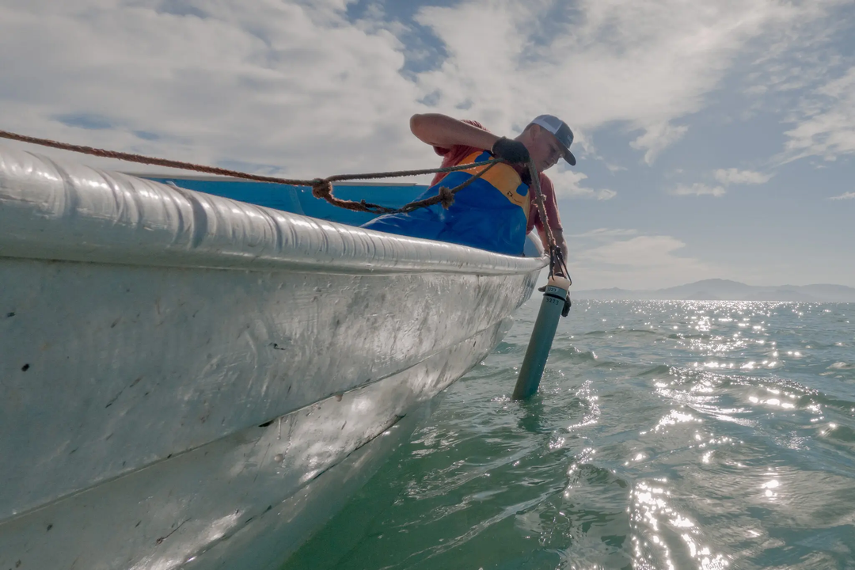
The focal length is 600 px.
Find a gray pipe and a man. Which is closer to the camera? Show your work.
Gray pipe: pixel (541, 337), depth ≈ 292.3 cm
Man: pixel (490, 194), depth ≈ 257.6 cm
Compare the depths: 257.6 < 292.3
Closer to the camera: man
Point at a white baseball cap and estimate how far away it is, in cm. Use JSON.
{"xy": [558, 133], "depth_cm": 271.3}
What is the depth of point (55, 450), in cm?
96.3
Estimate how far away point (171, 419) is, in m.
1.072
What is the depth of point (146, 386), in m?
1.033
